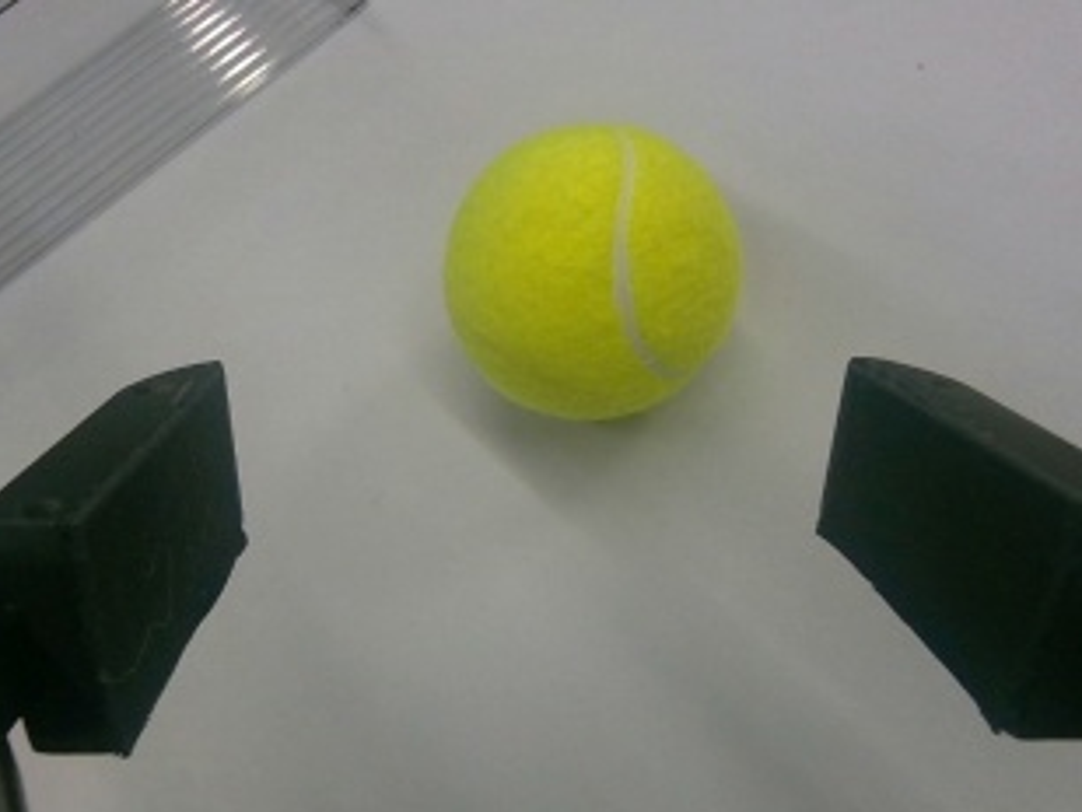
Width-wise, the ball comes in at 62 millimeters.
